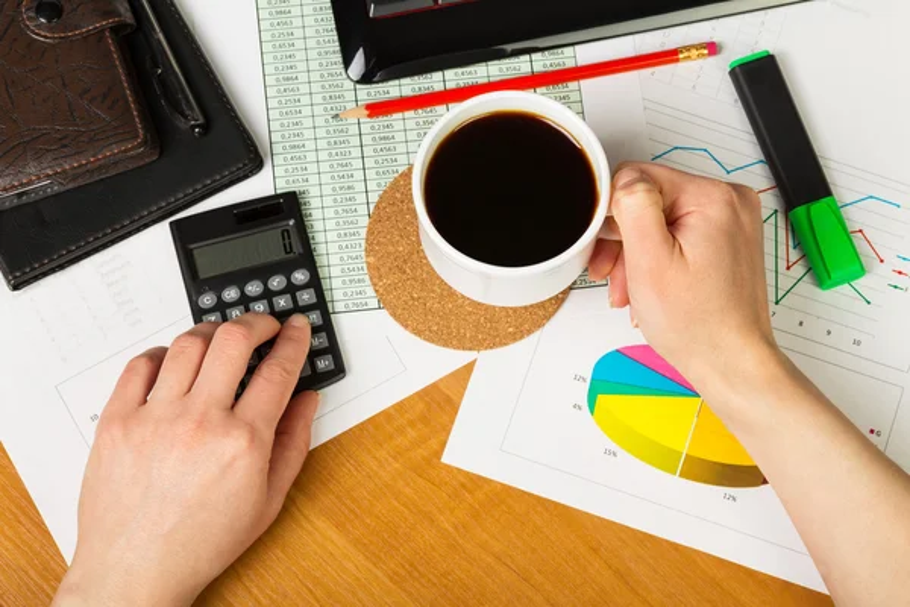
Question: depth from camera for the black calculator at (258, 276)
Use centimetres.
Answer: about 58.5cm

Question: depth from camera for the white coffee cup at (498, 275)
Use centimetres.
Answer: about 50.4cm

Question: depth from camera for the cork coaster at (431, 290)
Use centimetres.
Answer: about 58.9cm

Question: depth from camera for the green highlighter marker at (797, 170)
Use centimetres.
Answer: about 59.0cm

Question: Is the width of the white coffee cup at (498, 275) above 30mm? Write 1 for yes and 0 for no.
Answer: 1

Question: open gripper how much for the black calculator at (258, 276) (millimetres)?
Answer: about 69mm

